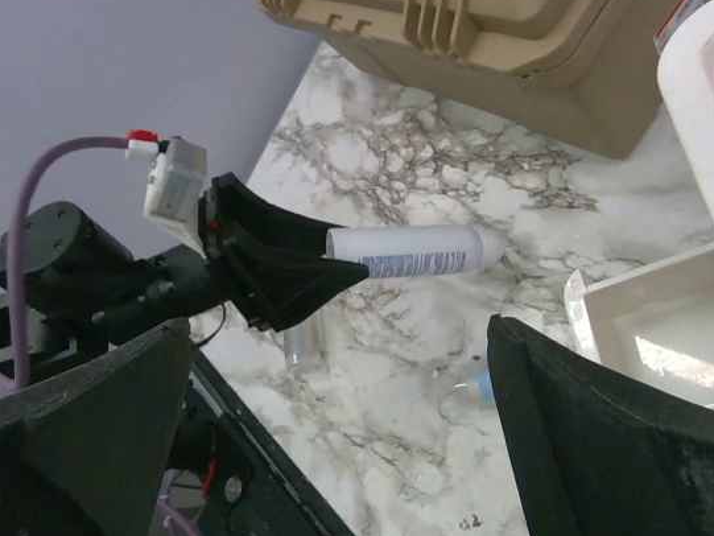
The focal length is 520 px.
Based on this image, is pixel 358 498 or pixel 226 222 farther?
pixel 358 498

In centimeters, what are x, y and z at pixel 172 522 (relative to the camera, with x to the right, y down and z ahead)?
(-24.6, 33.7, 68.9)

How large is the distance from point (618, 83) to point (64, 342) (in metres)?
0.449

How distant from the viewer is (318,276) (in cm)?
39.9

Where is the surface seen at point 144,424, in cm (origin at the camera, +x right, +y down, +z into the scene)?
(-4.8, 3.5, 11.7)

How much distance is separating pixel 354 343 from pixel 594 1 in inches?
15.81

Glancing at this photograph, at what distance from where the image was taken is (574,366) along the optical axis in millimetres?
100

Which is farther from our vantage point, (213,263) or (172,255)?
(172,255)

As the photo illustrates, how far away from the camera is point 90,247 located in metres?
0.337

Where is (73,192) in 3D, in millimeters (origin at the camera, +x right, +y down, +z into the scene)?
(-409, -109, 741)

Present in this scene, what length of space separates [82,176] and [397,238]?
1.778 feet

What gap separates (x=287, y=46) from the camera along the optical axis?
0.858m

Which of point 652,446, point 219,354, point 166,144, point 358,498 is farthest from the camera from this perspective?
point 219,354

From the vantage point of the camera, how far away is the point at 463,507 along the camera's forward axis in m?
0.445

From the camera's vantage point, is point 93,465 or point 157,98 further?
point 157,98

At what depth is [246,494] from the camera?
61.8 centimetres

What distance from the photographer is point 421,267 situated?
43.4 cm

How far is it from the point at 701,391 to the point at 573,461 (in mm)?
339

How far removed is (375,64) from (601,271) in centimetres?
36.4

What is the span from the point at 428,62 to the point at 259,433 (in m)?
0.470

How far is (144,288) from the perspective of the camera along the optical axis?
384 millimetres

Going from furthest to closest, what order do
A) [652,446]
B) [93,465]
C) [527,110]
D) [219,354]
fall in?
1. [219,354]
2. [527,110]
3. [93,465]
4. [652,446]

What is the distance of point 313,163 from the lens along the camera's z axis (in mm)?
745
